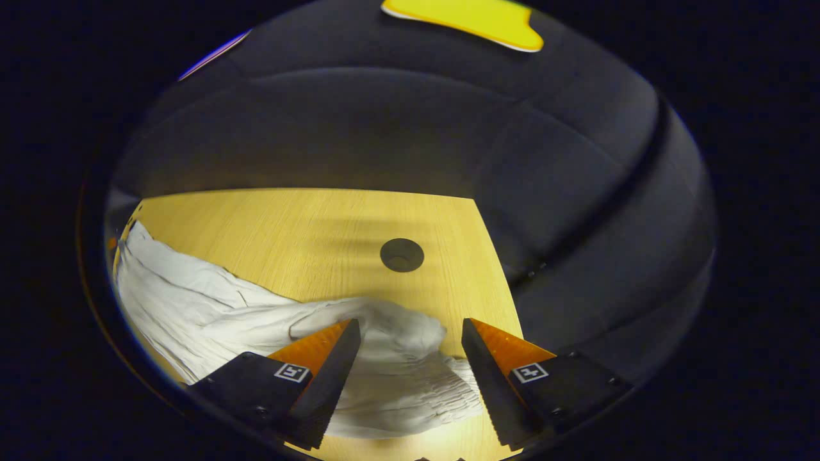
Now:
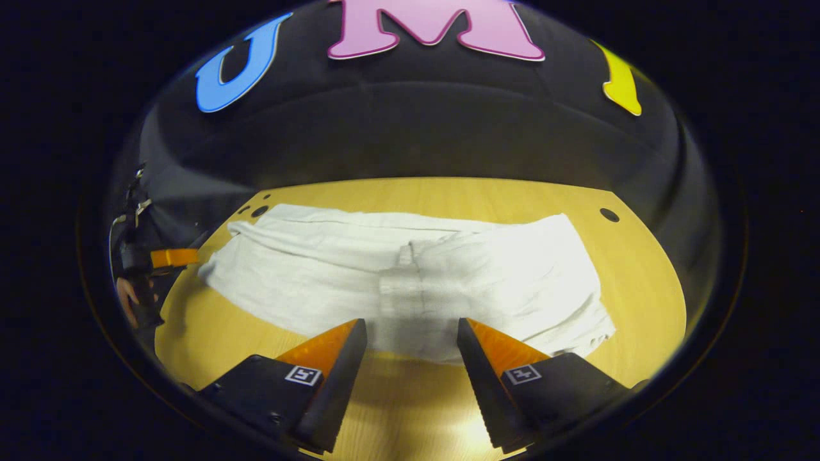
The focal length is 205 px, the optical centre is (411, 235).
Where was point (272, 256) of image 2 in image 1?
out of view
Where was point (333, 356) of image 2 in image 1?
on the gripper
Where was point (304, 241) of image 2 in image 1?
out of view
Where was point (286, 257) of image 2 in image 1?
out of view
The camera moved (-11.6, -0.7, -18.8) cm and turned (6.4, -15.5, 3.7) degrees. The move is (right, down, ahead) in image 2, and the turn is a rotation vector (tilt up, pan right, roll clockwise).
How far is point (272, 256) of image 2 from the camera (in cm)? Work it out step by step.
In image 1: out of view, so can't triangulate
Estimated depth ≈ 27.9 cm
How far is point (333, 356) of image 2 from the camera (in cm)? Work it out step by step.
In image 1: it moves with the camera, so can't triangulate
Estimated depth ≈ 8.5 cm
